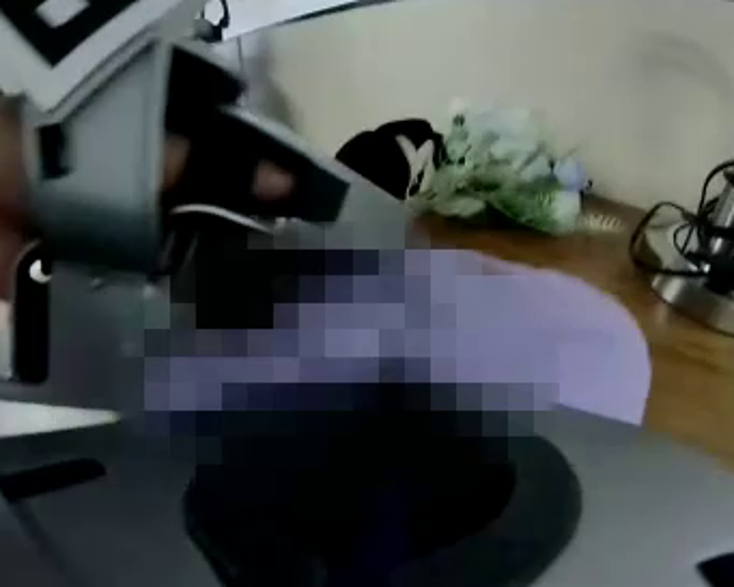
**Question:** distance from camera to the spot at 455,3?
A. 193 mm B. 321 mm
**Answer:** B.

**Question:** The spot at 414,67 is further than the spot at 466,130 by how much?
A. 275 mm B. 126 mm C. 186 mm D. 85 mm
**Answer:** B.

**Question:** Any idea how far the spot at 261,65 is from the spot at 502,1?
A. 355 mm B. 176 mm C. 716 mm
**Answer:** C.

